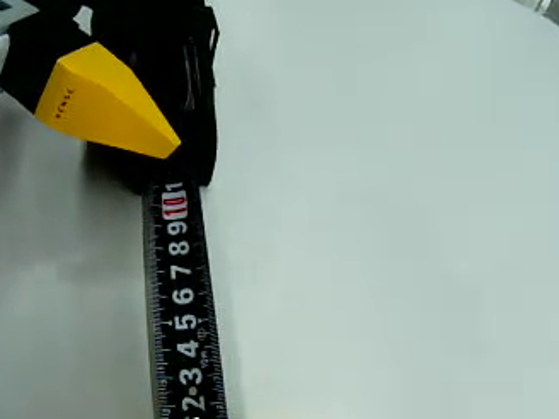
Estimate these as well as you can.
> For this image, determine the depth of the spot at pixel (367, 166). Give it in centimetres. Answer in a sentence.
The range from the camera to the spot at pixel (367, 166) is 19.2 centimetres.
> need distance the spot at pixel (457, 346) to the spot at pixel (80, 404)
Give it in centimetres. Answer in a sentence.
The spot at pixel (80, 404) lies at a distance from the spot at pixel (457, 346) of about 17.4 centimetres.
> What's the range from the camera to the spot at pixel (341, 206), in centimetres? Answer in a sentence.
Looking through the camera, the spot at pixel (341, 206) is about 17.8 centimetres away.
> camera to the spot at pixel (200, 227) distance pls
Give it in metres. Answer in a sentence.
The spot at pixel (200, 227) is at a depth of 0.130 metres.
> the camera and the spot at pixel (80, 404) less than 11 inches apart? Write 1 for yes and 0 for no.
1
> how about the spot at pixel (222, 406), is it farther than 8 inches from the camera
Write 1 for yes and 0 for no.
0
